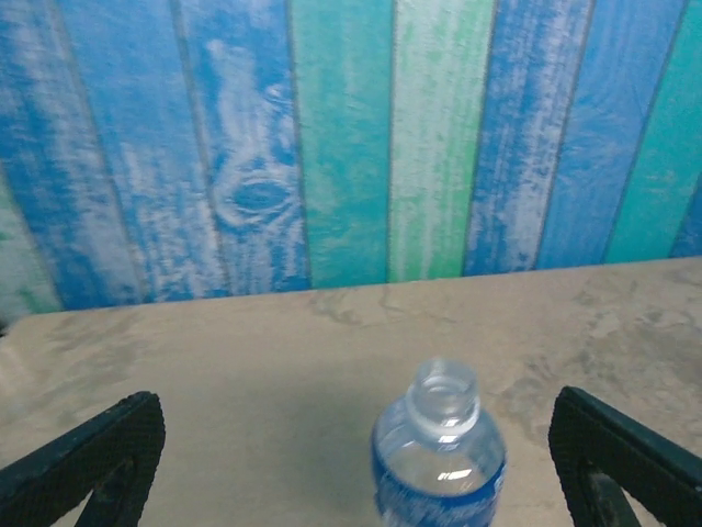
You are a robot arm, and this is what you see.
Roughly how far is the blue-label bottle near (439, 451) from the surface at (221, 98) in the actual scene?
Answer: 14.2 inches.
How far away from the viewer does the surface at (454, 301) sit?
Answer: 18.7 inches.
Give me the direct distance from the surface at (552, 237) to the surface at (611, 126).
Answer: 5.4 inches.
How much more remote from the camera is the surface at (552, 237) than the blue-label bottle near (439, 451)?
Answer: 13.4 inches.
